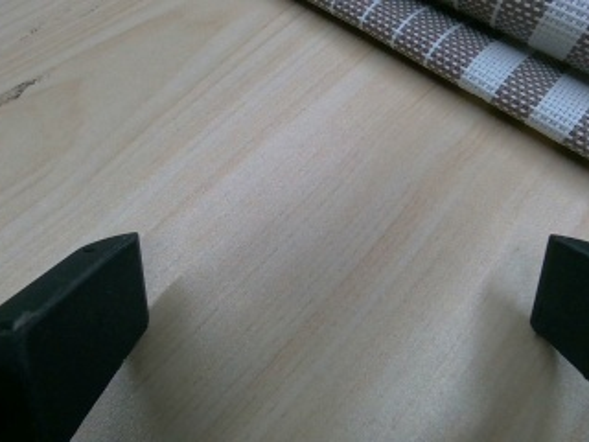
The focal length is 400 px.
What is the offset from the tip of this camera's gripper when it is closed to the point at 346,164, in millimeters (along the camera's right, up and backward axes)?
(3, 24, -4)

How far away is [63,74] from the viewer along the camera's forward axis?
0.135m

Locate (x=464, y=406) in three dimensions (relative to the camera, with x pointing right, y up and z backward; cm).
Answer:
(3.8, -4.2, -8.9)

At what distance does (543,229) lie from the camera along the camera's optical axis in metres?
0.107

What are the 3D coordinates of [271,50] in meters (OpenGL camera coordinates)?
(-0.008, 0.059, -0.138)

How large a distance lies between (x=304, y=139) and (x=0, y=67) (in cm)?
10.7

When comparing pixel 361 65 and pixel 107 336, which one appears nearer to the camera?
pixel 107 336

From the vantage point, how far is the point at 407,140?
0.121 m

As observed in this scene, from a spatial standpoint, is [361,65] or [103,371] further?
[361,65]

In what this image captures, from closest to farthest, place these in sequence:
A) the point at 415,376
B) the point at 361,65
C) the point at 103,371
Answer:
1. the point at 103,371
2. the point at 415,376
3. the point at 361,65

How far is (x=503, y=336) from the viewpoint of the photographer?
95 mm

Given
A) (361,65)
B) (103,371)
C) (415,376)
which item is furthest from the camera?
(361,65)

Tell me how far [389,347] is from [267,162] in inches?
2.40

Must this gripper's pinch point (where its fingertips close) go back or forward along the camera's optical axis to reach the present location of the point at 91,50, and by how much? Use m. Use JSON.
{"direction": "forward", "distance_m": 0.027}

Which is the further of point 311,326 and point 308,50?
point 308,50

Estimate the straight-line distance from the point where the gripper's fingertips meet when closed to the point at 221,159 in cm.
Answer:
4.3

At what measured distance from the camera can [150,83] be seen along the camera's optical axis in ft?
0.435

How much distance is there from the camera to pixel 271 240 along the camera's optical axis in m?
0.107

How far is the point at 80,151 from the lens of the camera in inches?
4.76

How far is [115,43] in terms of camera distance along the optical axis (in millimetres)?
142

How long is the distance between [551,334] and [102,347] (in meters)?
0.092

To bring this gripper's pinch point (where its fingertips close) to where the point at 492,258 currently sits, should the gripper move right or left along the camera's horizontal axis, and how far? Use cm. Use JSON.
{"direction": "right", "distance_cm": 4.0}

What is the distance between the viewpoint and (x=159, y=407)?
90mm

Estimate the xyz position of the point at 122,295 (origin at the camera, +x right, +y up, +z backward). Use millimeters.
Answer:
(-32, -14, -75)

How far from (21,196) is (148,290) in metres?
0.049

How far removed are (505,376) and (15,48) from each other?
0.182 metres

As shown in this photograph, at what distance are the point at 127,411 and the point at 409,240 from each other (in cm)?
8.0
